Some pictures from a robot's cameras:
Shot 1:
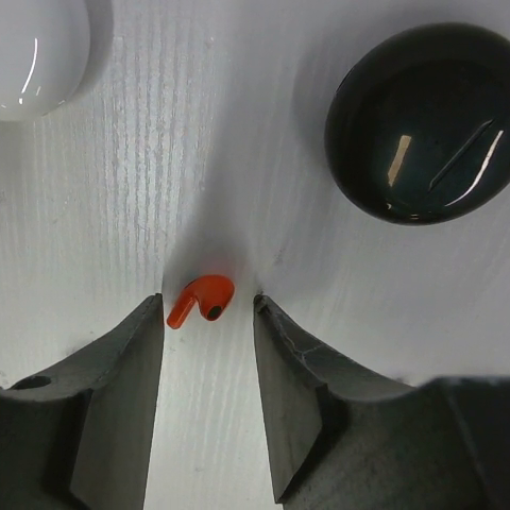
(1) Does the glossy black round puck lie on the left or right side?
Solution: Right.
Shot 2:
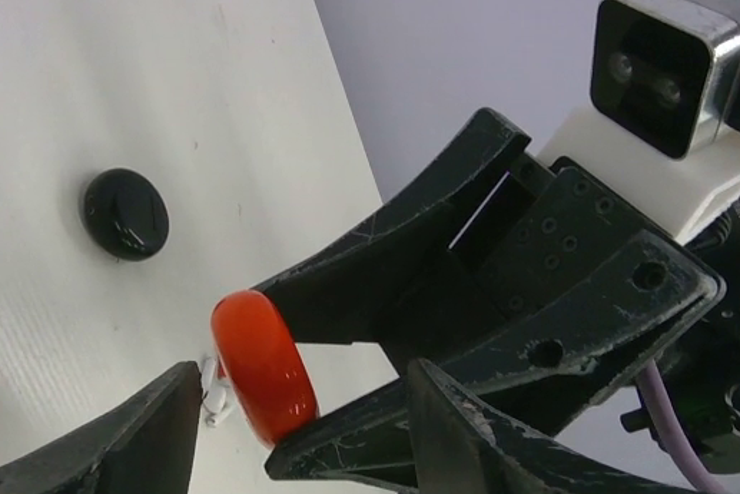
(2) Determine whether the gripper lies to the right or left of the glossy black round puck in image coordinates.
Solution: Right.
